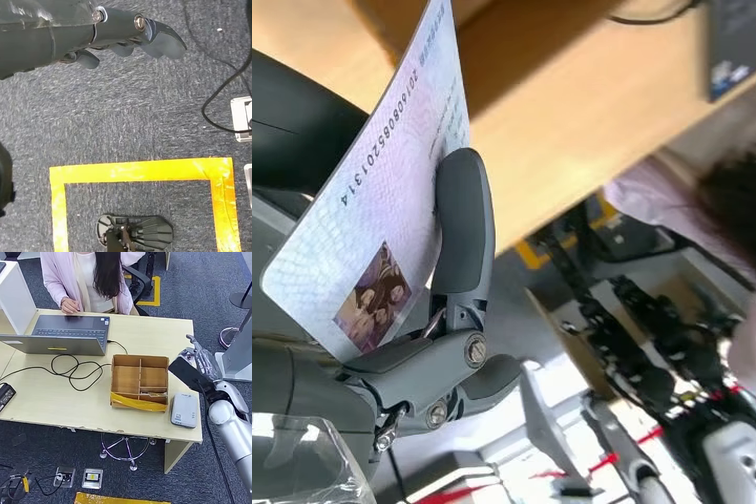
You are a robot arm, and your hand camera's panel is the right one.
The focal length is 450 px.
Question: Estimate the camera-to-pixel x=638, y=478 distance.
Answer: 5.5ft

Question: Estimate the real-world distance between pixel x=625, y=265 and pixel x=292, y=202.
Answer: 3.4ft

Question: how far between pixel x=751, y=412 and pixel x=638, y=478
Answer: 1.5ft

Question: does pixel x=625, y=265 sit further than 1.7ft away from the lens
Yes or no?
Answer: Yes

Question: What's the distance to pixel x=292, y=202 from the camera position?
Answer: 4.6ft

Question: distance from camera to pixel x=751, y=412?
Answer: 5.7ft

